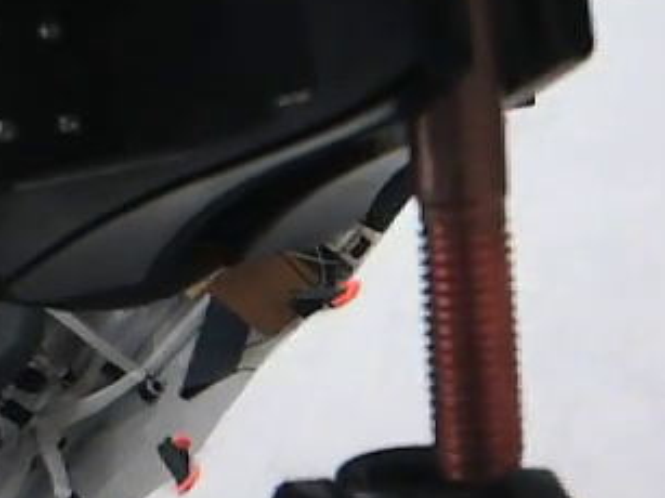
What depth does the camera see the point at (601, 230) at? Answer in a sentence.

In this image, the depth of the point at (601, 230) is roughly 20.9 inches.

What depth does the camera see the point at (607, 68) at? Answer in a sentence.

In this image, the depth of the point at (607, 68) is roughly 25.2 inches.

What depth does the camera see the point at (598, 302) at? Answer in a sentence.

In this image, the depth of the point at (598, 302) is roughly 19.3 inches.

What depth does the camera see the point at (133, 457) at? Answer in a sentence.

In this image, the depth of the point at (133, 457) is roughly 95.3 inches.

